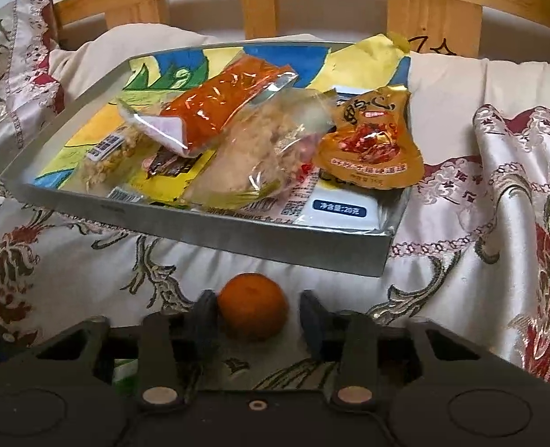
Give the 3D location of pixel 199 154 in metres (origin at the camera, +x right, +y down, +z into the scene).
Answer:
(-0.049, -0.045, 0.212)

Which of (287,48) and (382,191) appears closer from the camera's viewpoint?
(382,191)

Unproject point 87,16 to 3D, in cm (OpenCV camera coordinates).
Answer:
(-32.9, -37.0, 43.7)

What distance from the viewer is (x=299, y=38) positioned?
14.56 inches

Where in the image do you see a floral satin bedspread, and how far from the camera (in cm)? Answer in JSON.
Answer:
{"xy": [521, 202], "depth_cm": 12.7}

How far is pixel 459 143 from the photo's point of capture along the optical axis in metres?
0.216

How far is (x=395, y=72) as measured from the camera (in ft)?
0.848

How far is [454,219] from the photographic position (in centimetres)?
17.8

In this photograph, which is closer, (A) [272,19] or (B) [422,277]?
(B) [422,277]

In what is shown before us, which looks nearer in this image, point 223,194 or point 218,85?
point 223,194

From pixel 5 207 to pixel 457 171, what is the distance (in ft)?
1.324

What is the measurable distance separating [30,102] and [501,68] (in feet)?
1.700

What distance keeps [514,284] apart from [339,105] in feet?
0.515

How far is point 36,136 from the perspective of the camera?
28.3 centimetres

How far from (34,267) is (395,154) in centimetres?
24.8

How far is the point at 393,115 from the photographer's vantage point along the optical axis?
19.2cm

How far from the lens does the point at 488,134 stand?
175mm

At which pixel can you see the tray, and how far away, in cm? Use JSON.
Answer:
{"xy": [263, 238], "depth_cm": 16.7}

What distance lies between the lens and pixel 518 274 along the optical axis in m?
0.101
